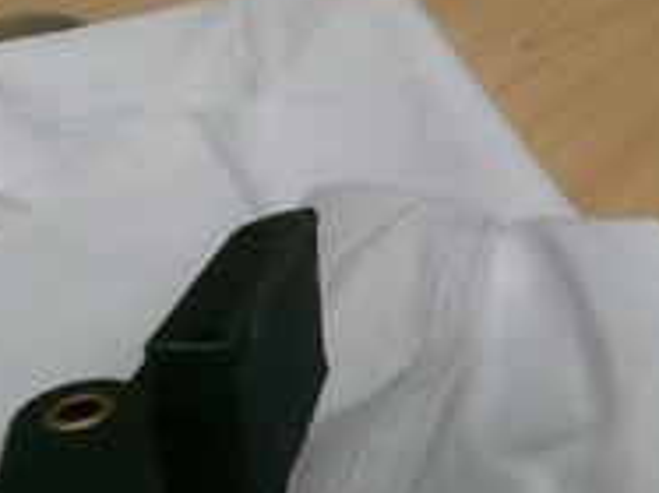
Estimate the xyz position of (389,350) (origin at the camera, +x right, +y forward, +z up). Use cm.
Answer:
(1.1, 14.0, -1.9)

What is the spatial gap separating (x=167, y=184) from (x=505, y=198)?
0.284 feet

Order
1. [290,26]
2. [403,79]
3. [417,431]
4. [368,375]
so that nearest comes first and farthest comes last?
[417,431] < [368,375] < [403,79] < [290,26]

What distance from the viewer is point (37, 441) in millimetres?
69

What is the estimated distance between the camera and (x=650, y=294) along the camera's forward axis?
13.7 centimetres

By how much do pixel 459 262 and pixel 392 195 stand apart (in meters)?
0.027

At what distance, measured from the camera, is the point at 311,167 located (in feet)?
0.691

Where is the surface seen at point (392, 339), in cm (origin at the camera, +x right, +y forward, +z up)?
(1.2, 14.2, -1.7)

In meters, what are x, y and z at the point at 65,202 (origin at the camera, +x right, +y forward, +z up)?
(-0.061, 0.190, 0.010)

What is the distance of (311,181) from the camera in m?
0.208

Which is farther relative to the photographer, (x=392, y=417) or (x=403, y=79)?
(x=403, y=79)

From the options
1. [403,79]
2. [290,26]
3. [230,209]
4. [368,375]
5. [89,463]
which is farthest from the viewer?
[290,26]

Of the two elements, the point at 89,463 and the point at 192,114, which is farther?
the point at 192,114

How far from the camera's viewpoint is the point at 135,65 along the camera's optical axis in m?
0.240

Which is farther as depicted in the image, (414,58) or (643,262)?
(414,58)

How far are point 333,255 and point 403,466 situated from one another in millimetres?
57

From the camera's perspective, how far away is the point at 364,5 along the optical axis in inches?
9.06

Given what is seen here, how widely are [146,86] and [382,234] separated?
0.110m

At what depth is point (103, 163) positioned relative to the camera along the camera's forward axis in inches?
8.39

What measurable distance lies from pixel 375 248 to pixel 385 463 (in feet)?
0.177

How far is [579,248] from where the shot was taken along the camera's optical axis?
146 millimetres

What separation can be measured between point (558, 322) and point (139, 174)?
0.108 meters

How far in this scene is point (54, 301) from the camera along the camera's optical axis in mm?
180
